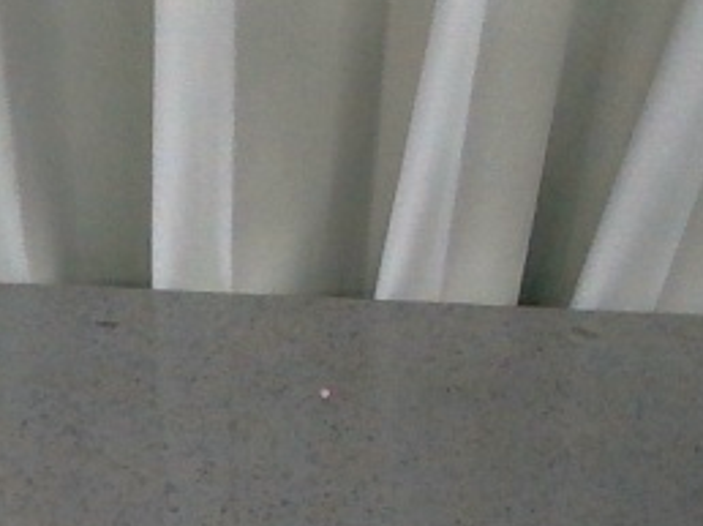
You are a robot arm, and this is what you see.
Point column 320, row 205 to point column 500, row 491, how far, in centimeters?
21.2 cm.

Point column 587, row 391 to point column 412, row 175, how far, in centimeters?
15.0 cm.

Point column 598, row 208 to point column 189, row 502, how far, in centimeters?
30.1 cm.

Of point column 598, row 208 and point column 189, row 502, which has the smaller depth?
Point column 189, row 502.

